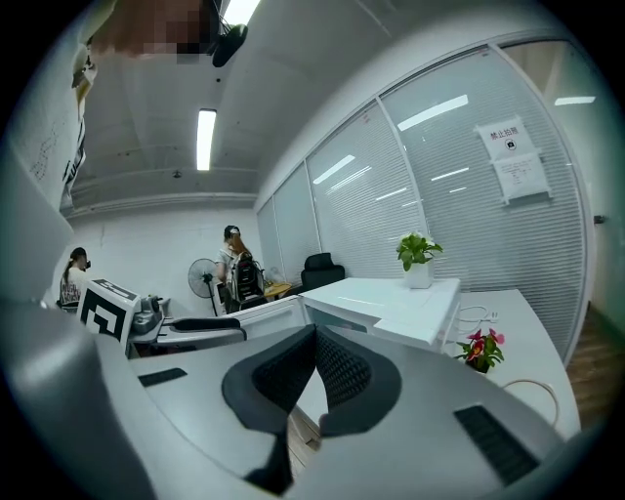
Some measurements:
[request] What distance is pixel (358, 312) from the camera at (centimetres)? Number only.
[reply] 29.7
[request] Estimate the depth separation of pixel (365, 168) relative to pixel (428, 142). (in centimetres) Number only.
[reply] 43.3
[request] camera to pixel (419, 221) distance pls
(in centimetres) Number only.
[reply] 89.7
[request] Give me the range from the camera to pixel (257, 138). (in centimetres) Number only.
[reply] 247.5
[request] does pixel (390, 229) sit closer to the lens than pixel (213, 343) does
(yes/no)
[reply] no
